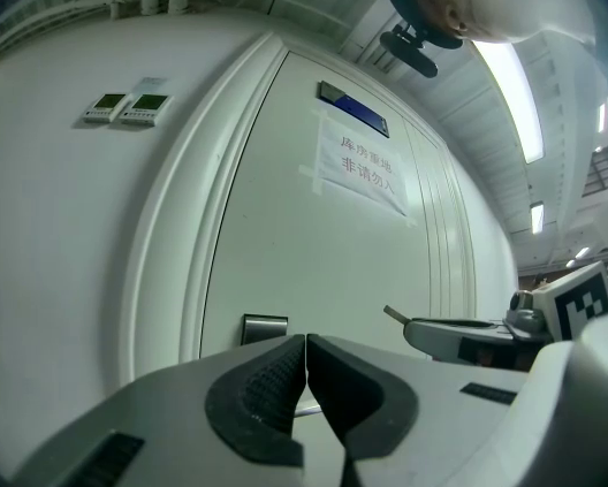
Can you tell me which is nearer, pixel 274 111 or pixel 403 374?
pixel 403 374

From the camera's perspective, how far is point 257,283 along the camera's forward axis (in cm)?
26.0

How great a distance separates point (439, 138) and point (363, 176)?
36.60 inches

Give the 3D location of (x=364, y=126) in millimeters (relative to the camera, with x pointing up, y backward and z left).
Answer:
(381, -488, -195)

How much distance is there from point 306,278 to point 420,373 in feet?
0.817

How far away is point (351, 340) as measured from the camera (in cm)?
30.5

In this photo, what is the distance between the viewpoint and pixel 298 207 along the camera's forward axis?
1.055ft

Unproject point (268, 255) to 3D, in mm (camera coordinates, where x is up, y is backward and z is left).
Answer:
(-19, -279, 57)

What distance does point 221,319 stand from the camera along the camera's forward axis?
22.6 centimetres

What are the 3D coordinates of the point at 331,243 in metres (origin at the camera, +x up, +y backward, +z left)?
(0.000, -0.333, -0.052)

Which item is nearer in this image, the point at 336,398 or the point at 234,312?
the point at 336,398

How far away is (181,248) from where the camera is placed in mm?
214

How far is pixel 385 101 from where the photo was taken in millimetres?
635

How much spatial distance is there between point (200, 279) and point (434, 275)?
24.45 inches

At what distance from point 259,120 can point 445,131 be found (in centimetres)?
145.8

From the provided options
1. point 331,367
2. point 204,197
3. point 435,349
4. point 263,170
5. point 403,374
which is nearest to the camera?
point 403,374

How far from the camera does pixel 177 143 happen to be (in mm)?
226

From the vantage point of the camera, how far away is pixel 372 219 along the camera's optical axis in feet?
1.303

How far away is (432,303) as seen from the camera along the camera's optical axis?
0.443 metres

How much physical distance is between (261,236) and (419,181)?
1.999ft

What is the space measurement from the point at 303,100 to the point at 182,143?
348 mm

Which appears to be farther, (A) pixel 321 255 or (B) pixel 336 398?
(A) pixel 321 255

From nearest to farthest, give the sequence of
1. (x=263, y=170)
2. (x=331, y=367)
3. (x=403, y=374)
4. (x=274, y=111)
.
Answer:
(x=403, y=374)
(x=331, y=367)
(x=263, y=170)
(x=274, y=111)
